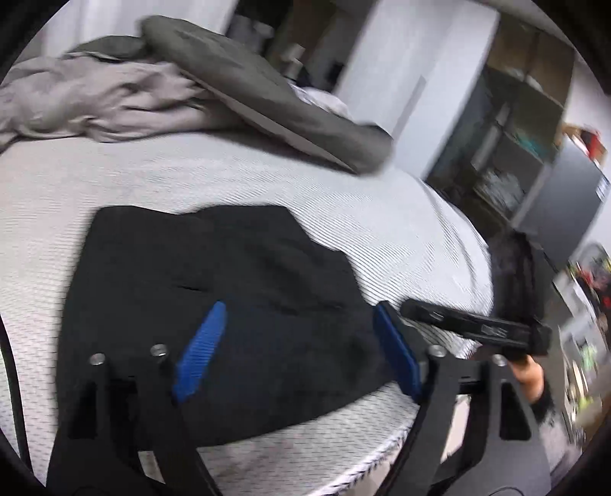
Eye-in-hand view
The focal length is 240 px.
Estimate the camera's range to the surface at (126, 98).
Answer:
0.438 m
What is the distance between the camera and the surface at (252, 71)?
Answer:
0.581 m
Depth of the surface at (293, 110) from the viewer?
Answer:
0.615 m
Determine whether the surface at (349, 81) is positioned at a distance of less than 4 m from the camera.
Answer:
yes
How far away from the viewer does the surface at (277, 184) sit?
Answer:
0.551 m
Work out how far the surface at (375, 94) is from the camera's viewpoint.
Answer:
2.126 m
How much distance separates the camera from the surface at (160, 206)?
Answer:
0.351 m
